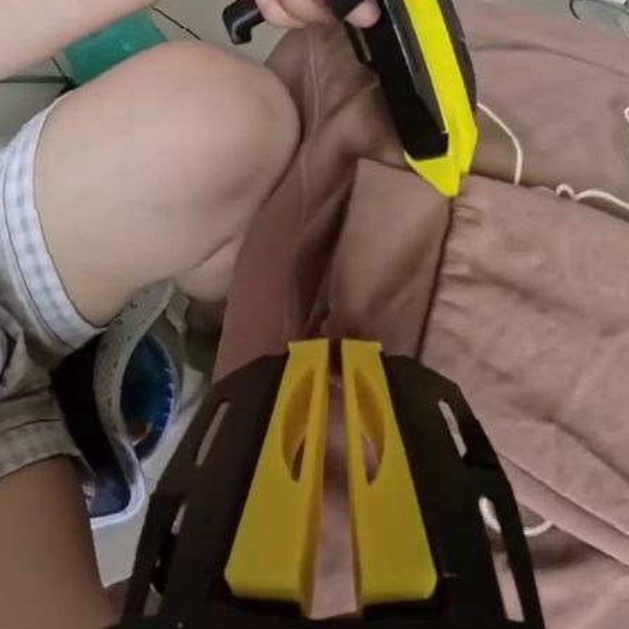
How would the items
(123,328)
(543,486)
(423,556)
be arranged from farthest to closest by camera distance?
(123,328) > (543,486) > (423,556)

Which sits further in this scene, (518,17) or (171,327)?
(171,327)

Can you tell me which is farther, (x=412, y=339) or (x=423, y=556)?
(x=412, y=339)

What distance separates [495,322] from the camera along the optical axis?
0.659 feet

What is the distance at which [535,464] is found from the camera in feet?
0.56

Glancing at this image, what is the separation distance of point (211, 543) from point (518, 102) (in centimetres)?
33.5

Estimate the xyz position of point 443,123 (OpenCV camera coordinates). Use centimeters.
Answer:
(6.4, -9.8, 18.7)

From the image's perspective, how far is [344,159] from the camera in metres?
0.25

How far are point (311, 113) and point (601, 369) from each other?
0.26 m

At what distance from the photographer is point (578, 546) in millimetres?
157

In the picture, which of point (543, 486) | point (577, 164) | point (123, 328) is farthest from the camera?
point (123, 328)

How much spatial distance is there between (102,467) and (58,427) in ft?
0.45

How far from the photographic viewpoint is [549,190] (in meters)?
0.23

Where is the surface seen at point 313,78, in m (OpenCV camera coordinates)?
(-0.002, -0.189, 0.293)

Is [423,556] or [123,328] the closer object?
[423,556]

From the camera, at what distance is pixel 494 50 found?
0.29 m

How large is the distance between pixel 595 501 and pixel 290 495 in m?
0.19

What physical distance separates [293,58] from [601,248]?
0.30 metres

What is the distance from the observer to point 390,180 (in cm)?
22.7

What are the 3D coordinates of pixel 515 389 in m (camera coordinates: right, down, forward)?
(0.103, 0.037, 0.188)

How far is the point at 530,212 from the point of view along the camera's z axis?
8.76 inches

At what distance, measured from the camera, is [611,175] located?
23.7 centimetres

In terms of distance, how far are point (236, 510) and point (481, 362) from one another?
16.2cm
